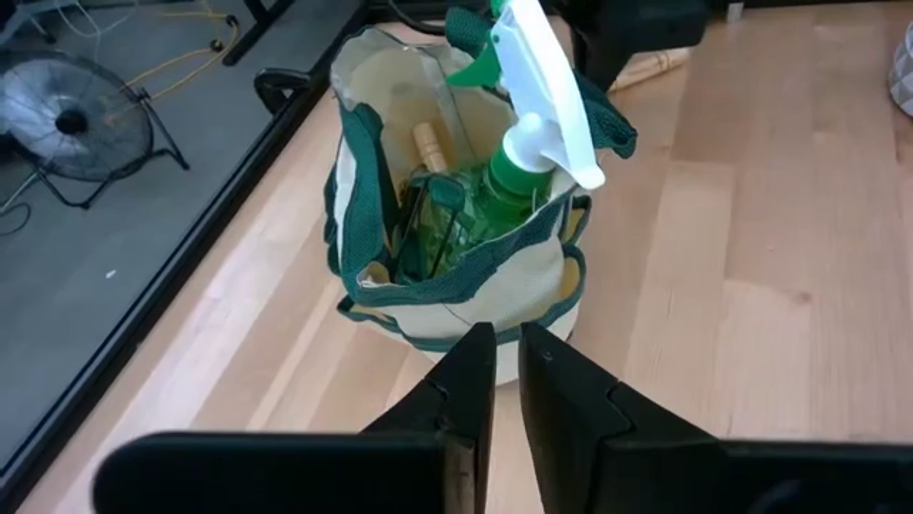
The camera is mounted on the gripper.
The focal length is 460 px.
Input: Under the rule 'ignore the wooden handle near (432,147) unless it is the nearer of it and the spray bottle near (531,136) to the lens', is the wooden handle near (432,147) ignored?
Output: yes
Input: A list sorted from nearest to farthest from the camera puts the spray bottle near (531,136) before the wooden handle near (432,147). Is that order wrong or correct?
Output: correct
